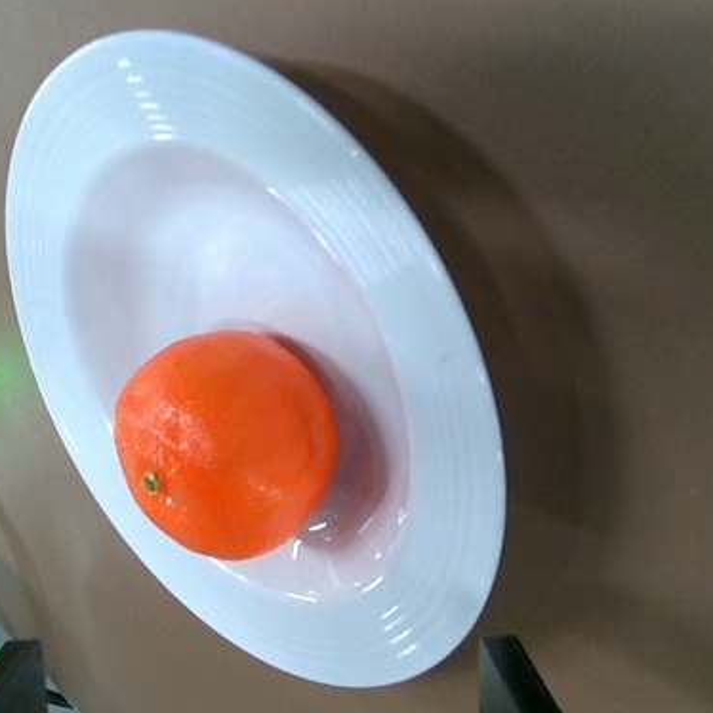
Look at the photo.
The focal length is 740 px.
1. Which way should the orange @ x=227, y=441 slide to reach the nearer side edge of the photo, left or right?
Left.
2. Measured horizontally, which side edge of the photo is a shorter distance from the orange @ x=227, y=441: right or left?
Left.
